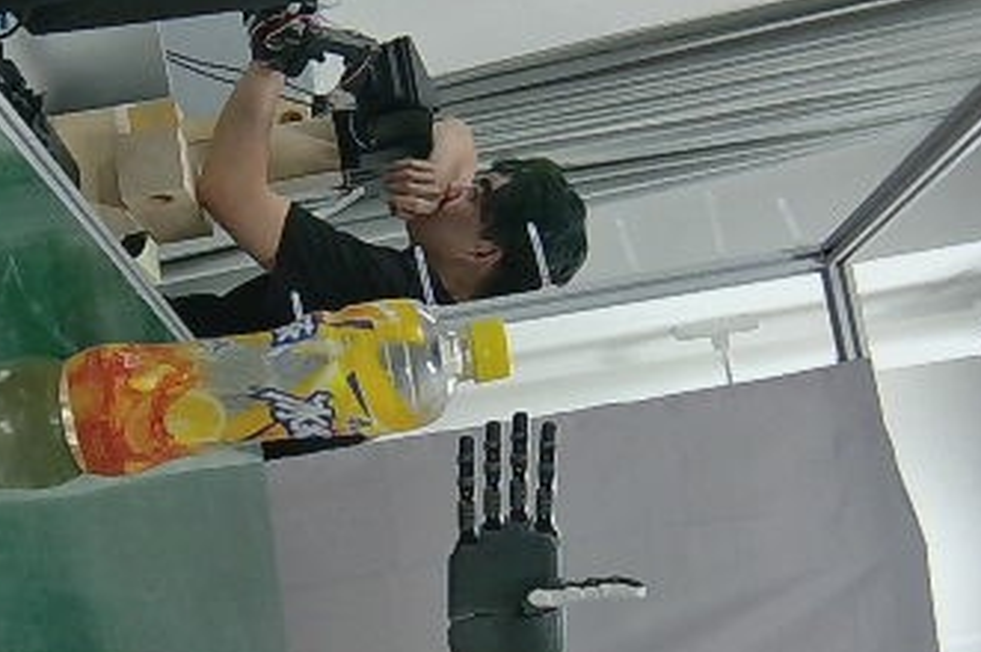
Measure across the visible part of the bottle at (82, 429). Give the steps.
True span ≈ 5.9 cm
Edges: (71, 356), (90, 473)
Apparent span = √((90 - 71)² + (473 - 356)²) = 119 px
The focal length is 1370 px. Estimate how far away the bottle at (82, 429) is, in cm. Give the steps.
Distance from the camera = focal length · true span / apparent span = 1370 · 5.9 / 119 = 67.9 cm
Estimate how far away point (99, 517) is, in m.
0.71
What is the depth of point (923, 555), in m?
1.64
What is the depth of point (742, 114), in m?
2.91
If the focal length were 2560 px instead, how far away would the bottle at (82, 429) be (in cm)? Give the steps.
Distance from the camera = focal length · true span / apparent span = 2560 · 5.9 / 119 = 126.9 cm
